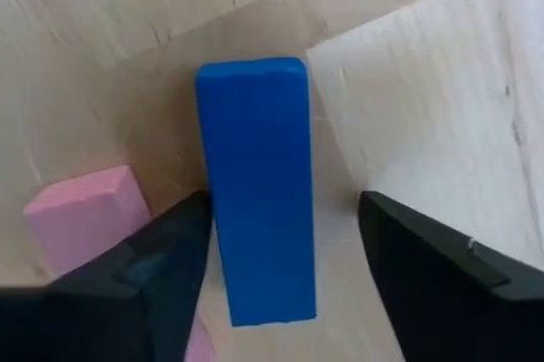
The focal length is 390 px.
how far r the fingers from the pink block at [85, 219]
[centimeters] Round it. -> 5
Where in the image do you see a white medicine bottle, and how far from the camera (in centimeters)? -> White medicine bottle not visible
